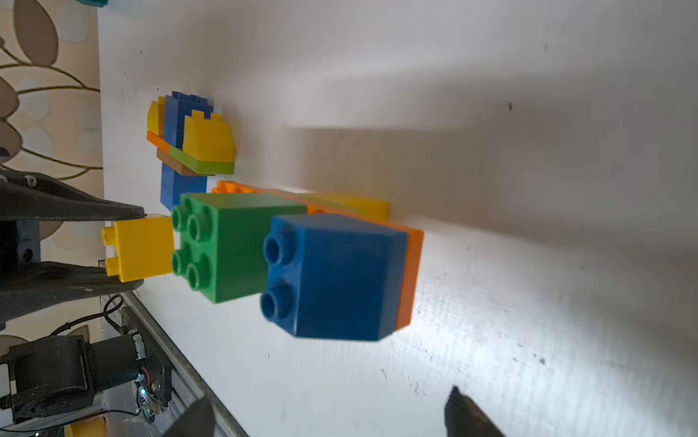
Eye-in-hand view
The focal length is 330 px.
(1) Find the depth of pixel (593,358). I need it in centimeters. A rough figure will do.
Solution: approx. 12 cm
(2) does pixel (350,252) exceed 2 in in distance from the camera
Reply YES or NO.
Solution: YES
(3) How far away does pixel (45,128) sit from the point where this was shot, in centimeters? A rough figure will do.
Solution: approx. 57 cm
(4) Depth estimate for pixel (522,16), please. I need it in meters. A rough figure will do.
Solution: approx. 0.13 m
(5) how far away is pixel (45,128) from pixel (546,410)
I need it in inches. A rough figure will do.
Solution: approx. 32 in
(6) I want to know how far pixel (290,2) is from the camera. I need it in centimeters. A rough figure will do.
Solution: approx. 20 cm
